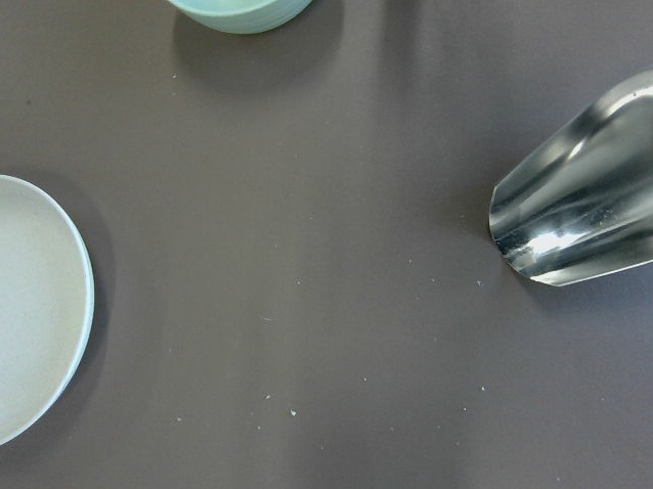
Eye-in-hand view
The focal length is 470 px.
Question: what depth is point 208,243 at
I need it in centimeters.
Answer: The z-distance from the camera to point 208,243 is 32.1 cm.

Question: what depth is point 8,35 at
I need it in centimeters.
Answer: Relative to the camera, point 8,35 sits at a depth of 38.2 cm.

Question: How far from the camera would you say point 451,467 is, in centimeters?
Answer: Looking through the camera, point 451,467 is about 27.0 cm away.

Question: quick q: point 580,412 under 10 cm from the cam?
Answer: no

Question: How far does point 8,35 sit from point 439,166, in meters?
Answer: In the real scene, point 439,166 and point 8,35 are separated by 0.361 m, point to point.

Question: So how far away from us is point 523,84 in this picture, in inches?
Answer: The distance between the lens and point 523,84 is 11.6 in.

